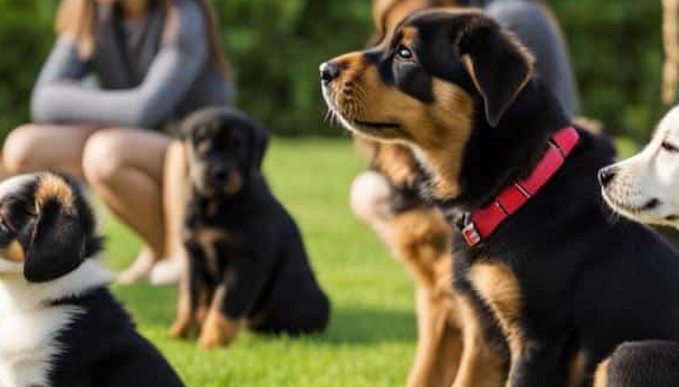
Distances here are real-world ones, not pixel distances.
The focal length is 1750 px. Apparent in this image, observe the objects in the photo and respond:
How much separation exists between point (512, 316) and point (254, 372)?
7.70 feet

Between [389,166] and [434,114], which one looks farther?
[389,166]

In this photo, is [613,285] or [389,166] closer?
[613,285]

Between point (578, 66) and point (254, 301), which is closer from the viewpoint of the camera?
point (254, 301)

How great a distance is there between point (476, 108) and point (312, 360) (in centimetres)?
264

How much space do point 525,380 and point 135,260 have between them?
203 inches

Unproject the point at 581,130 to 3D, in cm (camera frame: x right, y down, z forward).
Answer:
(69, -18, 505)

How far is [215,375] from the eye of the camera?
6.85 meters

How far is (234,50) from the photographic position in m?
15.6

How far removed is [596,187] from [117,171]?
4.50 m

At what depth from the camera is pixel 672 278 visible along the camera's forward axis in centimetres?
484

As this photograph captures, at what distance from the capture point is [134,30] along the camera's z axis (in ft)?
30.3

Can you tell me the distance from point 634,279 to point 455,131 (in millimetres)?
627

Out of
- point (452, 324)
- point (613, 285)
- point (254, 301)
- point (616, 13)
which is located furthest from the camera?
point (616, 13)

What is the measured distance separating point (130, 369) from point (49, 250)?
420mm

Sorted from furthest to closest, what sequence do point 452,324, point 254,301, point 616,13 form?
point 616,13, point 254,301, point 452,324

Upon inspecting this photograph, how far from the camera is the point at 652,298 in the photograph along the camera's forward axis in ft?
15.6

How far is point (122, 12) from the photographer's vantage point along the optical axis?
930 centimetres

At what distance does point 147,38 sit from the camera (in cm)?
918

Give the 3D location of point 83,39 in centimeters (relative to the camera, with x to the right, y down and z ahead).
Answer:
(-136, -82, 924)

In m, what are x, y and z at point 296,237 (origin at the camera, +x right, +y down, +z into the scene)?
(-0.20, 0.20, 8.00)

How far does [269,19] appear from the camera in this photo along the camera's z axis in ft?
51.5

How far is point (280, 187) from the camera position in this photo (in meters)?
13.1
